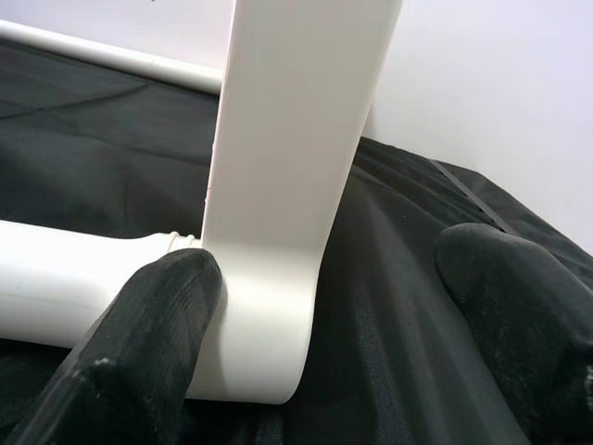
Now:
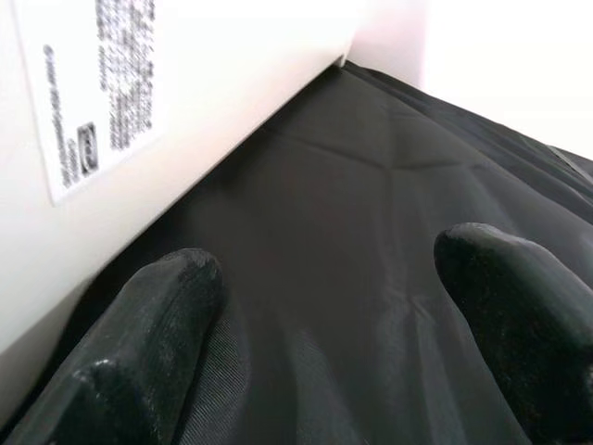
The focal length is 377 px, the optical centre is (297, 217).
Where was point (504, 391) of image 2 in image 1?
on the gripper
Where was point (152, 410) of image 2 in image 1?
on the gripper
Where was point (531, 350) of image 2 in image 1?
on the gripper
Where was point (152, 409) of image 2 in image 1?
on the gripper
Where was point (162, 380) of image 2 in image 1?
on the gripper
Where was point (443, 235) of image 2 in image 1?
on the gripper
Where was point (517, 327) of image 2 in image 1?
on the gripper
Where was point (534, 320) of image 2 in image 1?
on the gripper
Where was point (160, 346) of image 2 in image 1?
on the gripper
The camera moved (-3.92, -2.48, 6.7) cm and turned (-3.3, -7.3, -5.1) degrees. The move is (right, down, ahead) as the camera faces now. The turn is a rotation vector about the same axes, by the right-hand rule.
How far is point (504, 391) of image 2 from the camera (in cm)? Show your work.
Match in image 1: it moves with the camera, so can't triangulate
Estimated depth ≈ 7.4 cm
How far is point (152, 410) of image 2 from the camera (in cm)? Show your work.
Match in image 1: it moves with the camera, so can't triangulate
Estimated depth ≈ 6.2 cm
